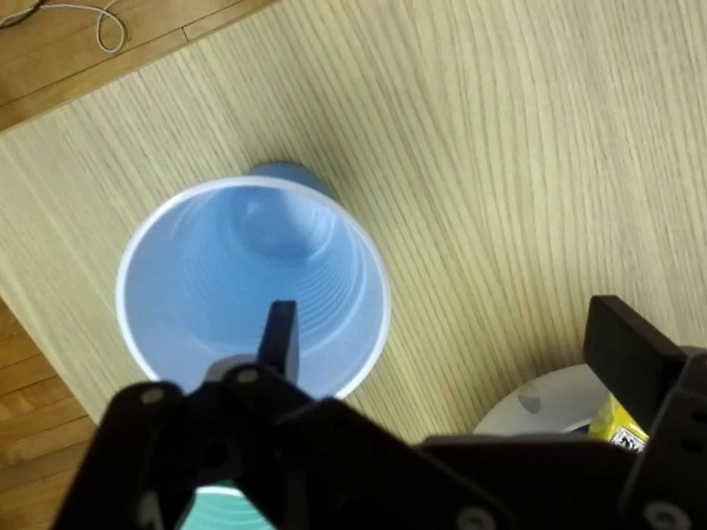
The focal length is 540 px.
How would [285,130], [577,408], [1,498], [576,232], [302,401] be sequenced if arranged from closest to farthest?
[302,401], [577,408], [285,130], [576,232], [1,498]

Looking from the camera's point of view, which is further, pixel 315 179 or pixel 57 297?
pixel 57 297

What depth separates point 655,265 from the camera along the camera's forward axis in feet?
1.020

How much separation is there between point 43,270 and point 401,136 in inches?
8.32

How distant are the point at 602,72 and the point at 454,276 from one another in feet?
0.421

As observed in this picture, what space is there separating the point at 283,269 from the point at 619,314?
0.593 ft

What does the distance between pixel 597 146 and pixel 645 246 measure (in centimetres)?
6.7

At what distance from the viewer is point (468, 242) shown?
0.301 metres

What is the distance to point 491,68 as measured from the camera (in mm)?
267

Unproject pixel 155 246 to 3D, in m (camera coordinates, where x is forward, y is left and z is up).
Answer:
(0.187, 0.069, 0.006)

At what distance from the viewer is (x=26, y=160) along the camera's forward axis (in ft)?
0.900

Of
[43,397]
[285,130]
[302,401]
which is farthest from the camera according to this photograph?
[43,397]

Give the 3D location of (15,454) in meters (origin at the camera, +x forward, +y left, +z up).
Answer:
(1.250, 0.795, -0.446)

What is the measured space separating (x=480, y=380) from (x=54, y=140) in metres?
0.276

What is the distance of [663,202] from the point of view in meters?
0.297

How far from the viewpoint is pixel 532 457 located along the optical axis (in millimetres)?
89

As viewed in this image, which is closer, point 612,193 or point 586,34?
point 586,34

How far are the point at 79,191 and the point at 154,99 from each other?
66 mm

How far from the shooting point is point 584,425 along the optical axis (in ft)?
0.795

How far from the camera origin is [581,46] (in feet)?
0.868

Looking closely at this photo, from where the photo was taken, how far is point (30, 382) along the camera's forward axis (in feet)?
3.846

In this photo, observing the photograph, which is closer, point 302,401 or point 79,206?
point 302,401

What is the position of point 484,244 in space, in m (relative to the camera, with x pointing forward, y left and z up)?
(0.302, -0.073, 0.011)
